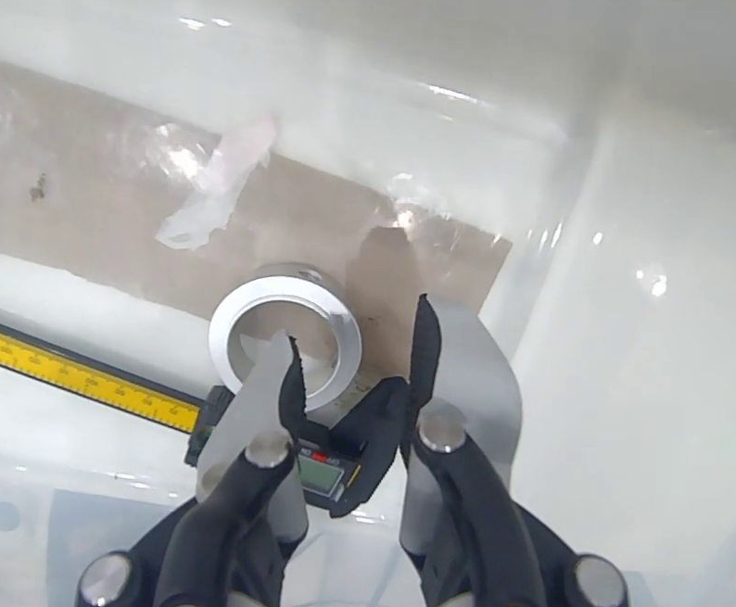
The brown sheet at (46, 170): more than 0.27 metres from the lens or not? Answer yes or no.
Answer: no
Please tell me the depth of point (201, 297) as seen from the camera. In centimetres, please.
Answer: 15.0 centimetres
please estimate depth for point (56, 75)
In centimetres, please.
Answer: 12.7 centimetres
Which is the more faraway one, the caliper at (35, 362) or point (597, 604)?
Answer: the caliper at (35, 362)
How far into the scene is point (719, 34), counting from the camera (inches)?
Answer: 5.2 inches
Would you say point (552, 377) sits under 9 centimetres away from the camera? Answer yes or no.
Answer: no
